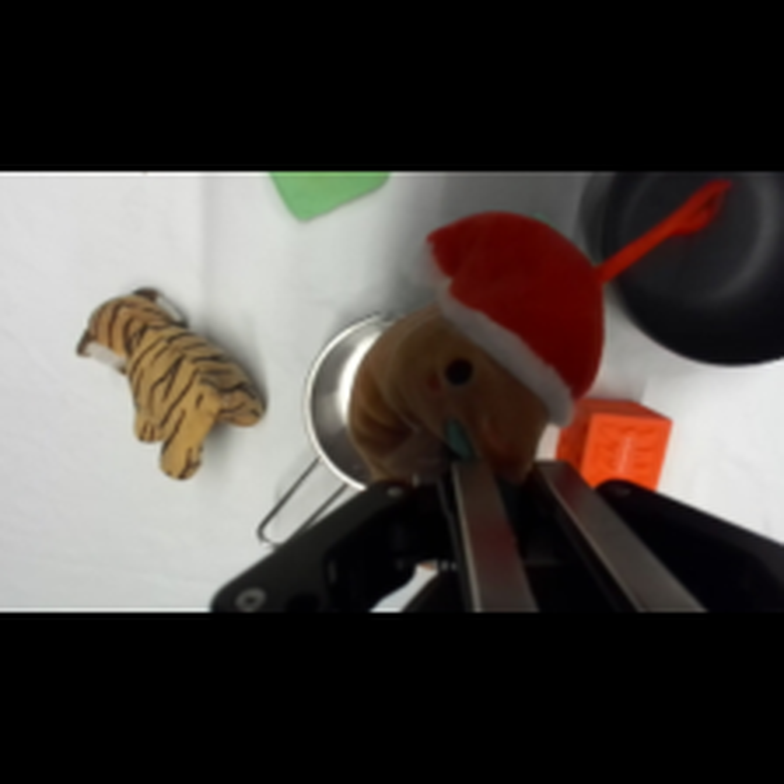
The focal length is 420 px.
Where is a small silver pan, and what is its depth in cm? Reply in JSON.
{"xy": [334, 407], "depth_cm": 32.4}
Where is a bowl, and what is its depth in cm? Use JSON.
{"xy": [701, 264], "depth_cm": 31.1}
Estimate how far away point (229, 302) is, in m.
0.33
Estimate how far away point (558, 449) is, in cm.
34.3
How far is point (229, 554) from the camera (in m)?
0.38
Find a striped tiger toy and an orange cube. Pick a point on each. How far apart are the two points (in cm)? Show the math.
Striped tiger toy: pixel (173, 376), depth ≈ 27.7 cm
Orange cube: pixel (617, 442), depth ≈ 29.4 cm
Difference across the image ≈ 30.3 cm
Depth difference = 29.4 - 27.7 = 1.7 cm
Total distance = √(difference across the image² + depth difference²) = √(30.3² + 1.7²) = 30.3 cm
